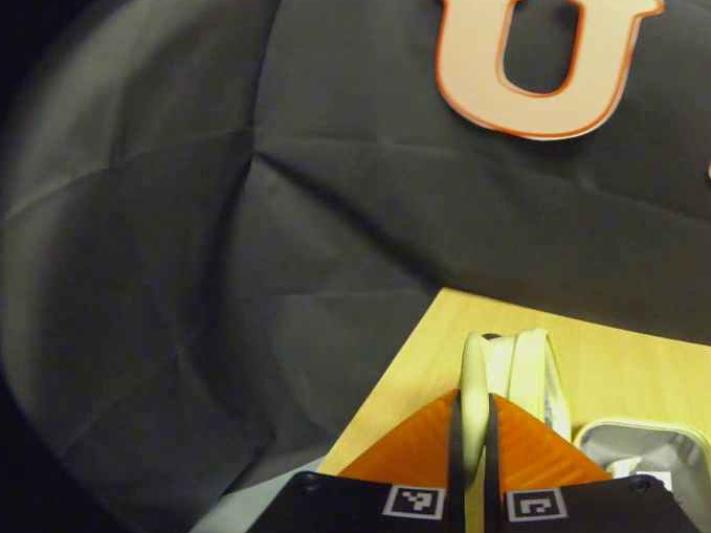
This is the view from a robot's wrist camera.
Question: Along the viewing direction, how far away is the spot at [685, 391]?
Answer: 0.340 metres.

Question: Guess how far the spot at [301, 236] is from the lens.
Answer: 0.695 metres.

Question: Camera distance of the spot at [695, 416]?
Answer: 0.285 metres.

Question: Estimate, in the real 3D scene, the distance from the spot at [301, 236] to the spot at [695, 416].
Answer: 0.853 metres.

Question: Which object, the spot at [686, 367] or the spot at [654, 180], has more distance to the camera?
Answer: The spot at [686, 367].

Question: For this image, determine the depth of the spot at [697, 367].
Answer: 0.371 metres.

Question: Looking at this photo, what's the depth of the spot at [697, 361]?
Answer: 0.382 metres.

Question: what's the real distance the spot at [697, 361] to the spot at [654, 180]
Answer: 0.462 metres.

